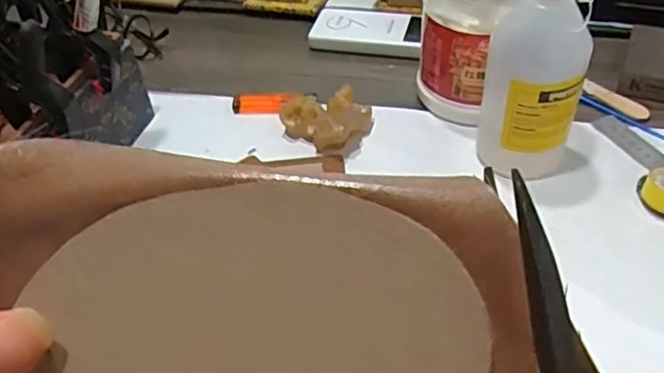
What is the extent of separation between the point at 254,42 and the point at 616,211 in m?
0.45

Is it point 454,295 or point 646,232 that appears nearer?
point 454,295

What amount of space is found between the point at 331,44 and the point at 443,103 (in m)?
0.17

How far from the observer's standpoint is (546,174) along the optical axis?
0.55 m

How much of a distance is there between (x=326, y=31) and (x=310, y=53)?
1.28 inches

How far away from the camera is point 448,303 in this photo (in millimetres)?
142

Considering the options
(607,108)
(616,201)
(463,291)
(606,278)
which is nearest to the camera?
(463,291)

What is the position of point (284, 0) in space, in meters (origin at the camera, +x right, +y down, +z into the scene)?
(-0.061, -0.236, 0.783)

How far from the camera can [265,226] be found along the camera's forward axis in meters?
0.15

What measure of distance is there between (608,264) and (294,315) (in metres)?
0.39

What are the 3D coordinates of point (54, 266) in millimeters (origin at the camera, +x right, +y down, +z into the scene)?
(-71, 20, 158)

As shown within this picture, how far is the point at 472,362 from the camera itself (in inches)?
5.62

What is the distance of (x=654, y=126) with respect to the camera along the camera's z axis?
0.60 m

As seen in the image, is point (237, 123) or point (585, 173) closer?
point (585, 173)

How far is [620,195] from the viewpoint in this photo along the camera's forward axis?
534 millimetres

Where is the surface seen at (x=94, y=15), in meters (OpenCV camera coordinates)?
(-0.197, -0.142, 0.513)

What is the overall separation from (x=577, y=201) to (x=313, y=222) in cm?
43.6

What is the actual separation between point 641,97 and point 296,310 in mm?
573

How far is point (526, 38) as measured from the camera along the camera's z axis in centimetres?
48.3

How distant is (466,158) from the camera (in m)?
0.58

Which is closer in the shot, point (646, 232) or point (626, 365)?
point (626, 365)

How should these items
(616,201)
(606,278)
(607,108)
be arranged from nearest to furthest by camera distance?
(606,278)
(616,201)
(607,108)

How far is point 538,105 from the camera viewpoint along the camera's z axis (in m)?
0.49
